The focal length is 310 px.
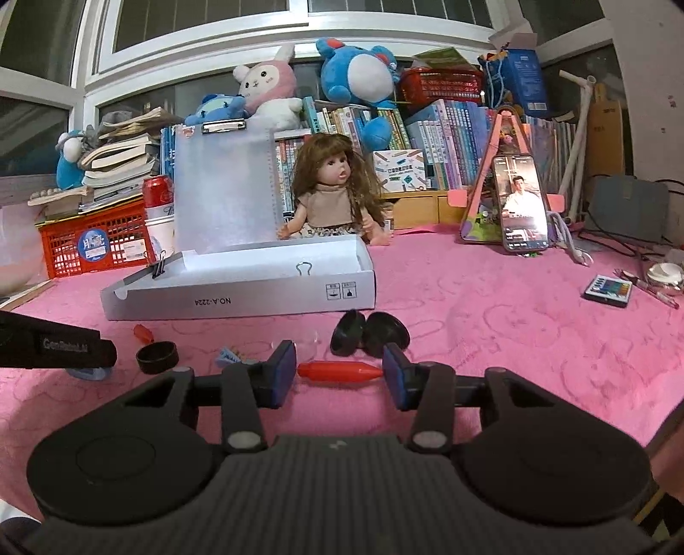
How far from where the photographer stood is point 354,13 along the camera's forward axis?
28.02 inches

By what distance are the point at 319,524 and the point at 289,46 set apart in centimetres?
97.6

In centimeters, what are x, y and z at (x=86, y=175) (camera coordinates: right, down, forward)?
(-58.7, -22.5, 54.8)

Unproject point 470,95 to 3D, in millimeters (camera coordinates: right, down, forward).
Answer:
(346, -460, 691)

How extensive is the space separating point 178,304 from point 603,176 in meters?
0.860

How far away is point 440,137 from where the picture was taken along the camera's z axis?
0.683 m

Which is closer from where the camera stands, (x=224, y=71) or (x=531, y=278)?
(x=531, y=278)

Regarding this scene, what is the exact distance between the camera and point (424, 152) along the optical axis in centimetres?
69.0

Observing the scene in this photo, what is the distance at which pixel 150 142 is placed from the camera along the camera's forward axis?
1.854 ft

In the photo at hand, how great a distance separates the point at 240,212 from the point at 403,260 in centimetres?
34.3

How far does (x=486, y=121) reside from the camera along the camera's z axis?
0.699 meters

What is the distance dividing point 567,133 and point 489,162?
43.2 cm

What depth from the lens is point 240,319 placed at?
0.286 meters

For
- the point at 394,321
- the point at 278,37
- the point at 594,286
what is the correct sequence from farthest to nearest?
1. the point at 278,37
2. the point at 594,286
3. the point at 394,321

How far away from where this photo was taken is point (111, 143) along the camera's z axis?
60.4cm

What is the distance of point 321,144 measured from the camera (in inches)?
22.12

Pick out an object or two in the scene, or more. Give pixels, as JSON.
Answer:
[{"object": "clear dish", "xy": [308, 342]}]

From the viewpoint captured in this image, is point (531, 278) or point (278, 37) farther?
point (278, 37)
